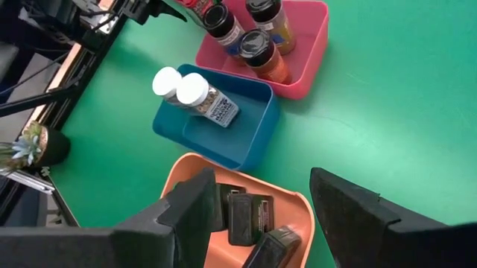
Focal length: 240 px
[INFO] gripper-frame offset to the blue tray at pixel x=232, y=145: left 0.02 metres, then down 0.10 metres, then forward 0.27 metres
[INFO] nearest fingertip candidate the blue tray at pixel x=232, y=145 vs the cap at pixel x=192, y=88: the cap
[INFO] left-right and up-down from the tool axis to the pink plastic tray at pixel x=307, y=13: right 0.08 metres, then up 0.10 metres
